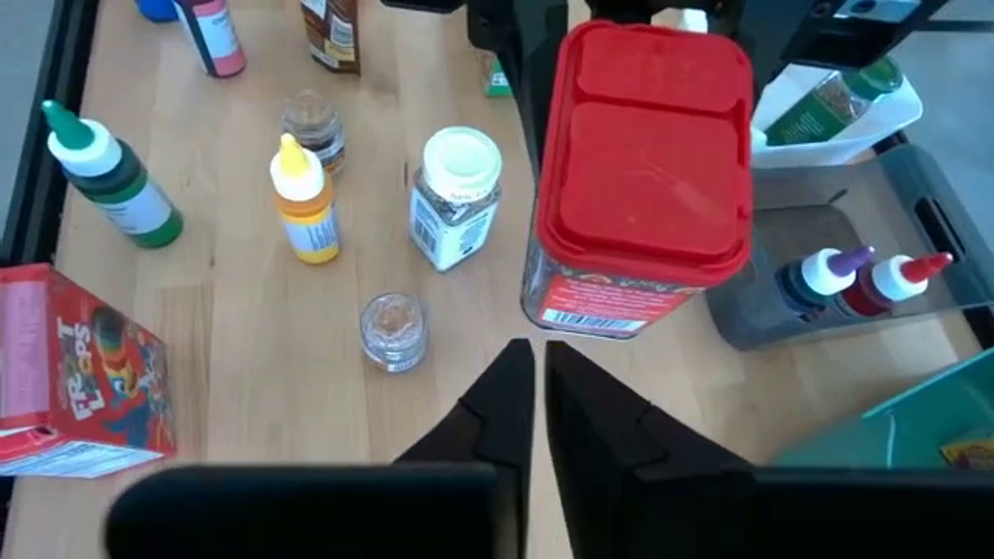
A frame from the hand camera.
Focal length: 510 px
Q: how far is the green bottle located at (109, 179) in front of gripper along the direction its pointing
Answer in a sentence.
A: The green bottle located at (109, 179) lies ahead of the gripper tips, along the gripper axis, by 18 cm.
Q: With 30 cm more along my pointing direction, would I still be short of the yellow bottle located at (306, 204)?
A: no
Q: Is the cereal box located at (70, 373) leftward or rightward of the gripper? Answer in a sentence.
A: With the gripper as reference, the cereal box located at (70, 373) sits to the left.
Q: How far ahead of your fingertips is the cereal box located at (70, 373), counting only the way the gripper faces? Answer in a sentence.
A: Looking down the gripper's axis, the fingertips are behind the cereal box located at (70, 373) by 8 cm.
